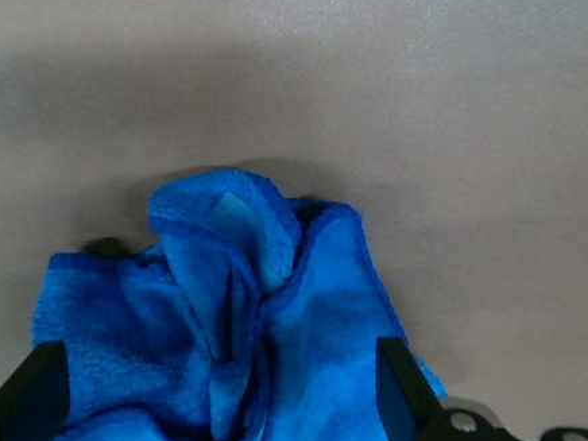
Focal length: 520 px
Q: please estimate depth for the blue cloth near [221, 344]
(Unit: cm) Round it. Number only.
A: 15
